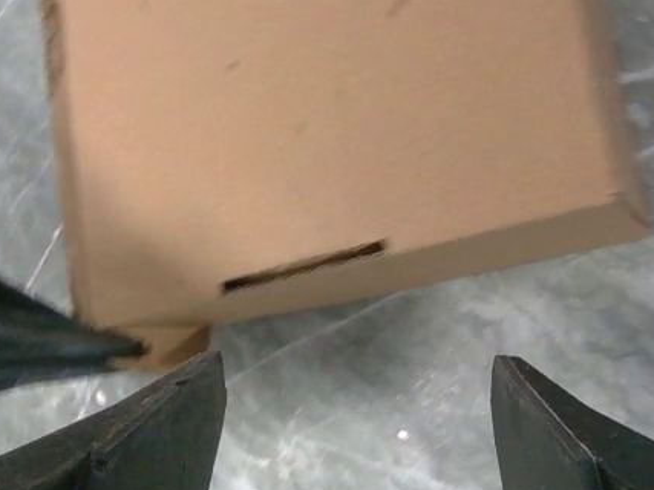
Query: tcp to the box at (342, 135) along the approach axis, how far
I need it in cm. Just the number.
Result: 7.0
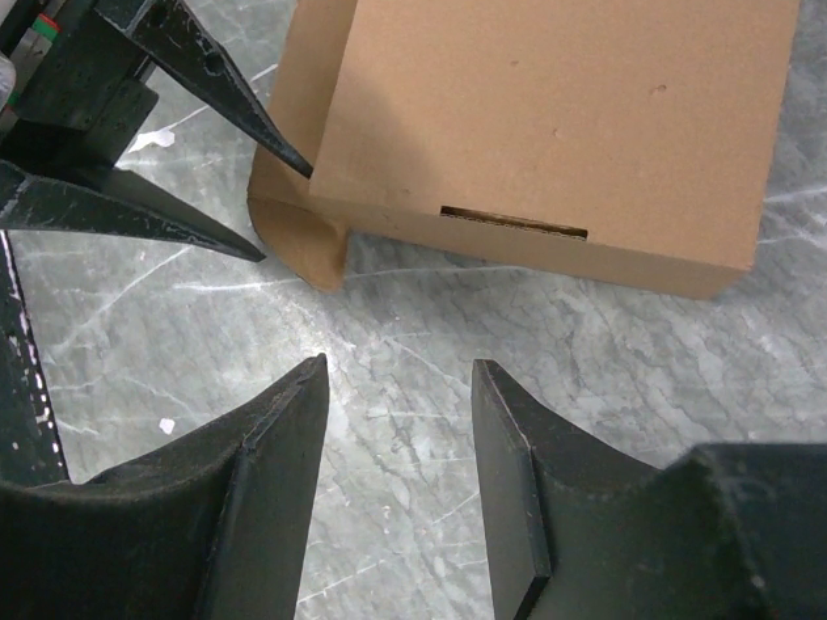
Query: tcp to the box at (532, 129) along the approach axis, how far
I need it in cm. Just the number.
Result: 12.2
